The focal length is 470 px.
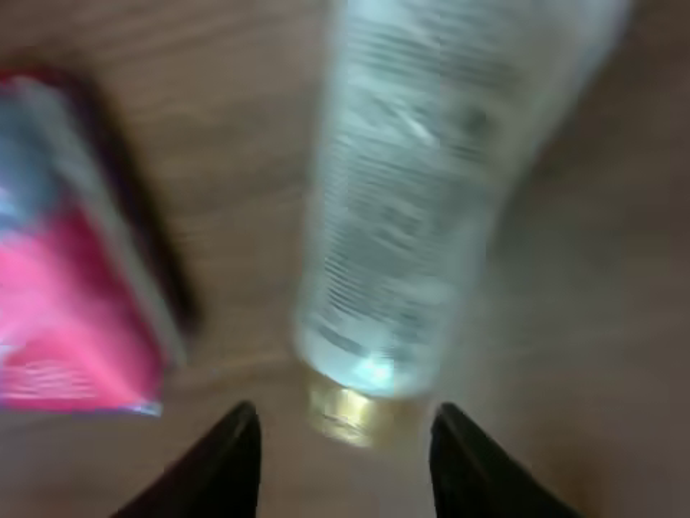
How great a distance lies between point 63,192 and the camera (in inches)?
5.48

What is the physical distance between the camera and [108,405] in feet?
0.55

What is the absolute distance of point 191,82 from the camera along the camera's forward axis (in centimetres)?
15.6

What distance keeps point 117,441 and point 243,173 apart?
0.687 ft

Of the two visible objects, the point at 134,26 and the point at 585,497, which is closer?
the point at 134,26

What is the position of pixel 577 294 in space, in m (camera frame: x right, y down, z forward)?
(0.086, 0.013, 0.172)

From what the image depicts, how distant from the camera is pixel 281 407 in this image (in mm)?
238

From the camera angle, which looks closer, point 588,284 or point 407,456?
point 588,284

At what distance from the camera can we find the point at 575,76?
13.4 centimetres

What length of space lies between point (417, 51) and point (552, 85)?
4.2 centimetres

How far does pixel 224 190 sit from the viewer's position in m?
0.18

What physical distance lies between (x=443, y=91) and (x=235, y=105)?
0.234 feet

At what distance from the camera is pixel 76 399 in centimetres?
16.6

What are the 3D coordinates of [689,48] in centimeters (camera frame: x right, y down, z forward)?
(9.4, -5.7, 12.6)

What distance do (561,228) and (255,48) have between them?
0.12m

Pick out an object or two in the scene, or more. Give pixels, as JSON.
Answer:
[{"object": "tube", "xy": [420, 216]}]

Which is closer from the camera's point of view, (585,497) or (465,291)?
(465,291)

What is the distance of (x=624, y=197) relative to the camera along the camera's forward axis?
0.15 metres
